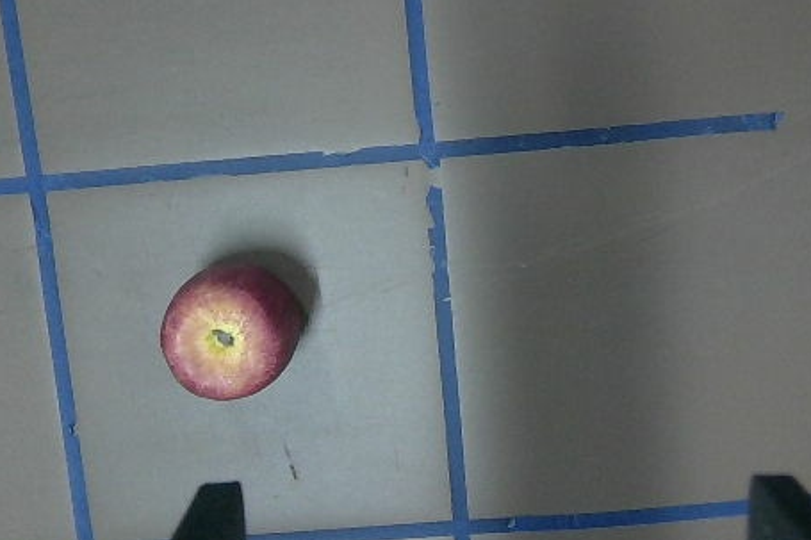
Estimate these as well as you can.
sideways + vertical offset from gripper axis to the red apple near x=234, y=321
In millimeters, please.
Move 119 mm to the left and 41 mm down.
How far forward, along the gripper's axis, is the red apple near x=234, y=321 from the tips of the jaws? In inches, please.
11.1 in ahead.
